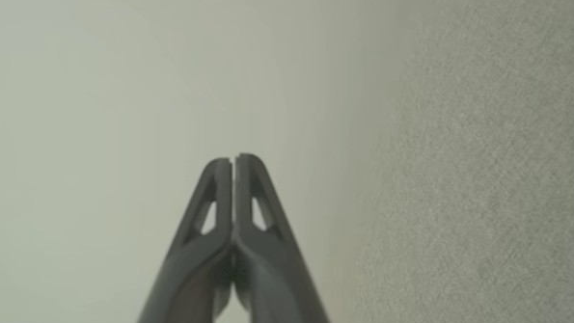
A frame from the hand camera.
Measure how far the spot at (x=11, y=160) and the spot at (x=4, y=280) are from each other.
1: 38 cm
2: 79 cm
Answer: 1
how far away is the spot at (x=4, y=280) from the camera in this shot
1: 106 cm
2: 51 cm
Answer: 1
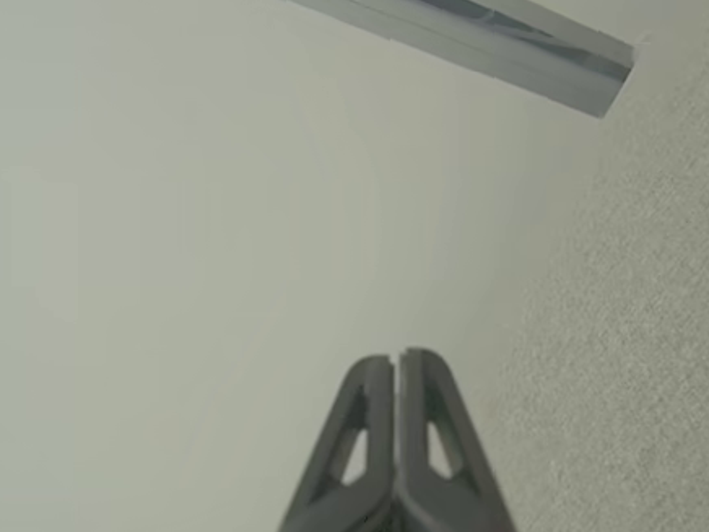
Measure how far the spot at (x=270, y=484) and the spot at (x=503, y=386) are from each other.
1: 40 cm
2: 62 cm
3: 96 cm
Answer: 2
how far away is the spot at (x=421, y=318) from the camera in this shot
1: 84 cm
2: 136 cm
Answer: 1
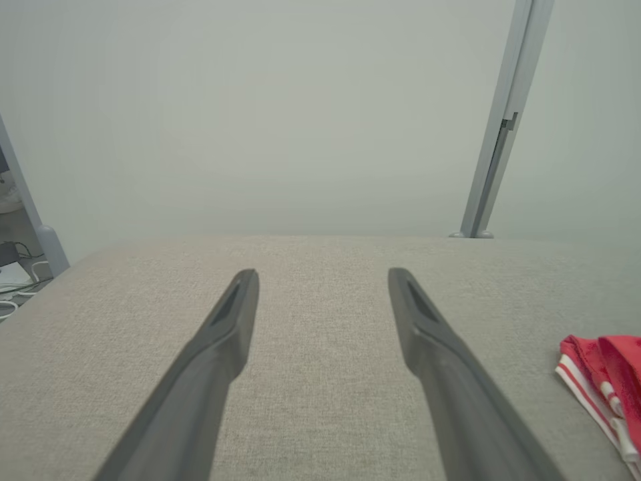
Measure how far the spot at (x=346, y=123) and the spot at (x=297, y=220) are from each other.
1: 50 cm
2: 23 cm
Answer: 2
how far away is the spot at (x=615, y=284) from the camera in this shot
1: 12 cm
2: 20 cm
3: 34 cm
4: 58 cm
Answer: 3
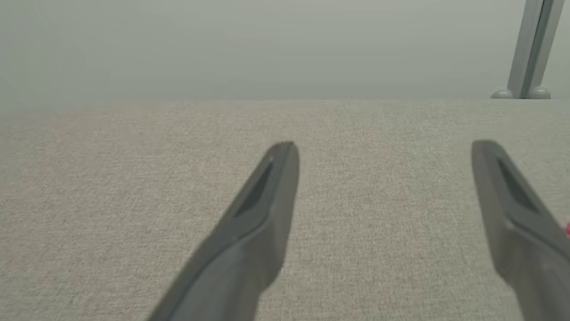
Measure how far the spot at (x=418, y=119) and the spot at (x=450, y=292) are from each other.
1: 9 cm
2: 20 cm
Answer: 2
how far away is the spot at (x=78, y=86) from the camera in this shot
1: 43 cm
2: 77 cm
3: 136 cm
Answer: 2
